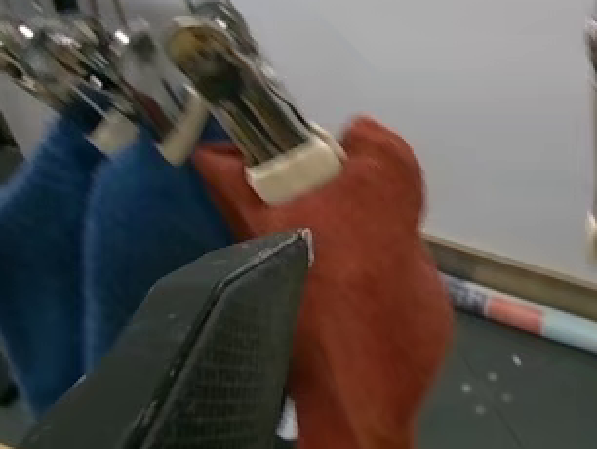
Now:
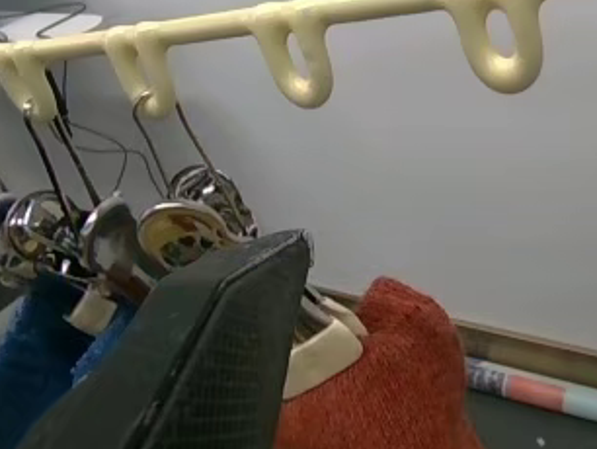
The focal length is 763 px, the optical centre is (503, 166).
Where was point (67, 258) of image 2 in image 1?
[99, 76]
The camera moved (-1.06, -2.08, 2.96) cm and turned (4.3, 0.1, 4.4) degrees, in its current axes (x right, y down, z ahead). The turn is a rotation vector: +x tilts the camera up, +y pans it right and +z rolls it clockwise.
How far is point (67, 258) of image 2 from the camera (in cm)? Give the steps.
Same point in image 1: (99, 76)
Lens distortion: small
Without the rotation = (99, 76) rotated by (-4.3, -0.1, -4.4) degrees = (96, 165)
Shift in y = 165 - 258 = -93 px
Pixels from centre = 165 - 166 = -1 px
Depth = (focal length · move down - pixels from centre · move ahead) / shift = (763 · (-2.08) - (-1) · 2.96) / (-93) = (-1587.04 - (-2.96)) / (-93) = -1584.08 / (-93) = 17.0 cm
